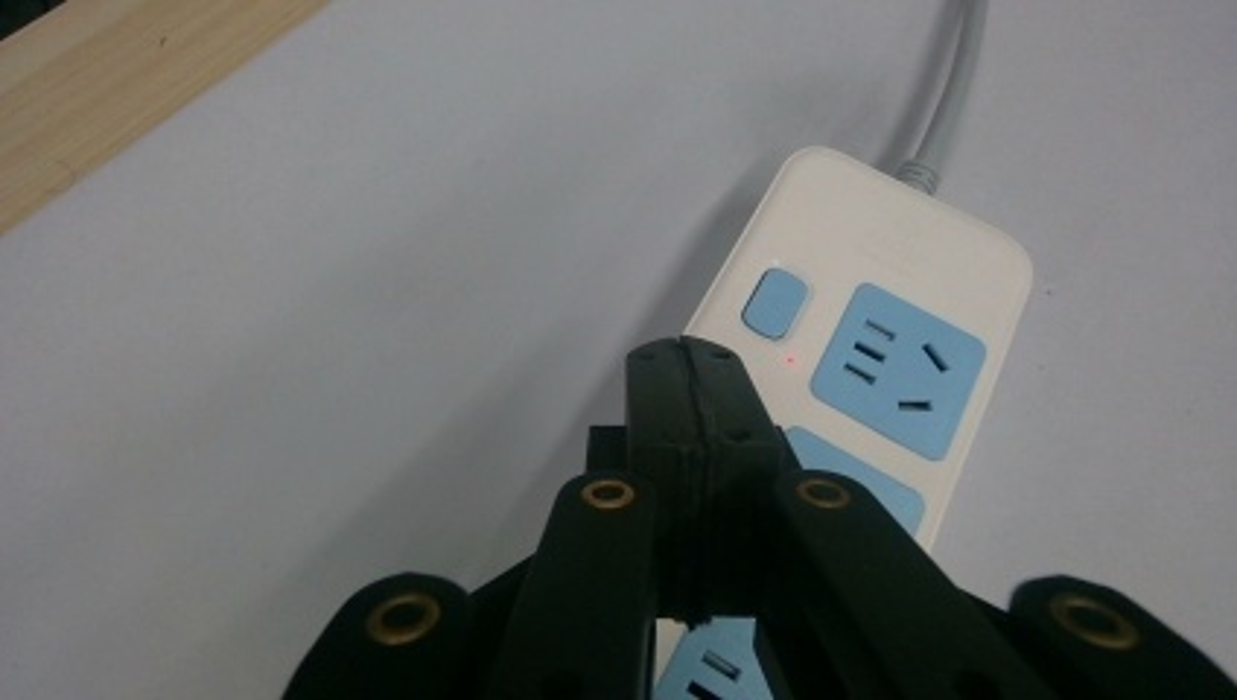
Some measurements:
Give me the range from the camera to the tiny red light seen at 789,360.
14.9 centimeters
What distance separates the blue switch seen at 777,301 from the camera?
15.4 centimeters
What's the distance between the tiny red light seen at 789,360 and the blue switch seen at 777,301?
1.5 centimeters
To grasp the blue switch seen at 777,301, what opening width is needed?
1.1 centimeters
